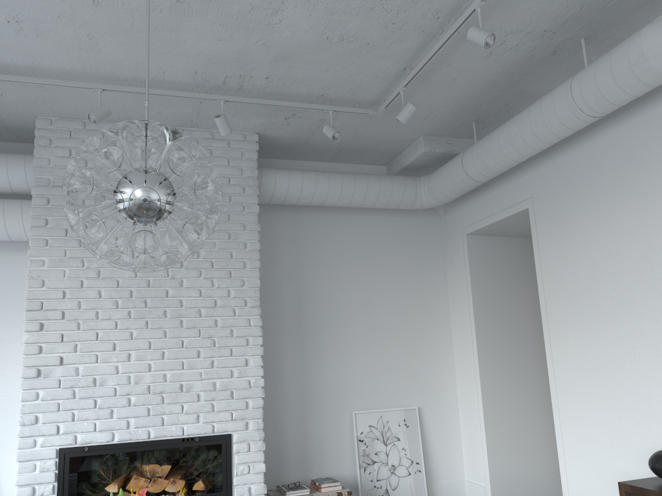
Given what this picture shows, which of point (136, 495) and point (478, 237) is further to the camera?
point (478, 237)

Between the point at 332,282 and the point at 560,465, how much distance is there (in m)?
2.38

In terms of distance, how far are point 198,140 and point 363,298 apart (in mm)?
2061

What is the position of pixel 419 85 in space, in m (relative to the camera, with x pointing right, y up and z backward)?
(0.63, 1.16, -4.08)

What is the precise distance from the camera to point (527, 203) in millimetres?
4517

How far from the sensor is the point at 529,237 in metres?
5.60

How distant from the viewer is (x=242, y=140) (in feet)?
15.4

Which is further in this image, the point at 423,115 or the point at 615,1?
the point at 423,115

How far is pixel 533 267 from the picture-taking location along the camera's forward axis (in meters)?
5.55

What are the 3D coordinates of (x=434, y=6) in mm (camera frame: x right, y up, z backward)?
(574, 1335, -3171)

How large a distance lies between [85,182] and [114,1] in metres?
1.57

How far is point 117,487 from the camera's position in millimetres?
3931

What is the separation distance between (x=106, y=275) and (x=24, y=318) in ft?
1.97

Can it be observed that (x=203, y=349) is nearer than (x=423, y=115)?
Yes

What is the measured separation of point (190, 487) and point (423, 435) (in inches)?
87.1

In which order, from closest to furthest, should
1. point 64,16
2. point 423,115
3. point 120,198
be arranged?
point 120,198 < point 64,16 < point 423,115

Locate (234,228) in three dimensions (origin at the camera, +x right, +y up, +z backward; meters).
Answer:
(-0.76, 0.16, -4.53)

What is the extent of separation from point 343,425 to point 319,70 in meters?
3.04

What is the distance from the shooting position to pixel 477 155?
174 inches

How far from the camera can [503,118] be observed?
4.72 metres

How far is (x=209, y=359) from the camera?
4.28 metres

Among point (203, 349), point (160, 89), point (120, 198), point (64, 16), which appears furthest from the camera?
point (203, 349)

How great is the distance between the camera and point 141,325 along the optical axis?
13.7 feet
